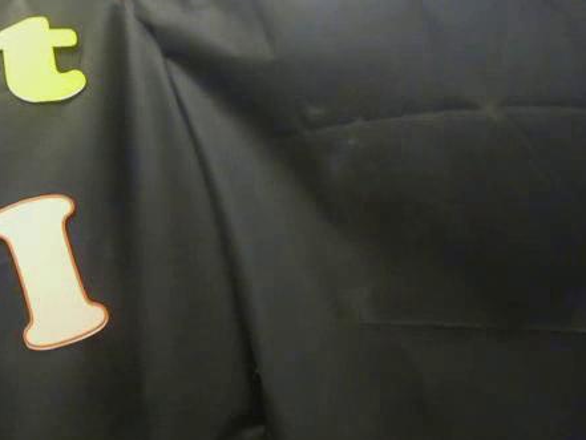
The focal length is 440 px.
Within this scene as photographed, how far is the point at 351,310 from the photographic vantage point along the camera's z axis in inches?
27.71

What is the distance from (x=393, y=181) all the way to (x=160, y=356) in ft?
1.860

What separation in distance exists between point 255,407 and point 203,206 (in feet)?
1.485

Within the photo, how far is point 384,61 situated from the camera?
70.2 centimetres

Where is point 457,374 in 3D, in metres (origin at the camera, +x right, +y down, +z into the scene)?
(0.285, 0.240, 0.613)

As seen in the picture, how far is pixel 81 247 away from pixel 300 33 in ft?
2.126

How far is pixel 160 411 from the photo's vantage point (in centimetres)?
72.7

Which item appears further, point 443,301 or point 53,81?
point 53,81

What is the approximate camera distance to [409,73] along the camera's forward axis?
68.2 cm

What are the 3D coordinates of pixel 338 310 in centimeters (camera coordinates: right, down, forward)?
(8.1, 16.6, 71.4)

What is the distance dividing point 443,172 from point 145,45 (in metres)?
0.683

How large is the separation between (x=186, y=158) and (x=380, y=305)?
1.548 ft

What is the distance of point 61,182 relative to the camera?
0.732 m

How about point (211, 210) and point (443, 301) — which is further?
point (211, 210)

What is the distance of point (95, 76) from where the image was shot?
84.9cm

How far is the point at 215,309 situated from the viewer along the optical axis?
2.543ft

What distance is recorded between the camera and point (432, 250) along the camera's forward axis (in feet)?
2.152

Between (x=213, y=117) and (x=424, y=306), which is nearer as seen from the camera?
(x=424, y=306)

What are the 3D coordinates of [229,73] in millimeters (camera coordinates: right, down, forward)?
(-97, -341, 831)

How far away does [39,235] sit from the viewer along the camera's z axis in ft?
2.194

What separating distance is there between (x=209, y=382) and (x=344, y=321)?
0.302m
